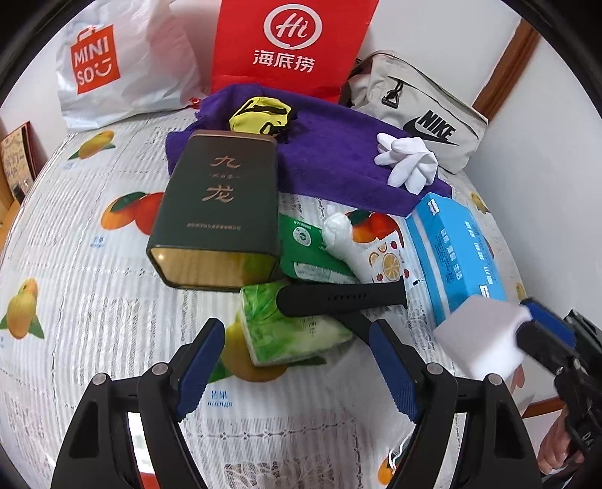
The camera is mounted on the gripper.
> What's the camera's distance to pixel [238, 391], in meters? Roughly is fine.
0.14 meters
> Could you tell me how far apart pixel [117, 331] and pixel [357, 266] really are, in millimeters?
196 millimeters
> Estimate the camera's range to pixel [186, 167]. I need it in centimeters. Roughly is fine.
14 centimeters
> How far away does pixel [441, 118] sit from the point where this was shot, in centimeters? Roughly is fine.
33 centimeters
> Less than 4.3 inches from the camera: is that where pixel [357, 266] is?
No
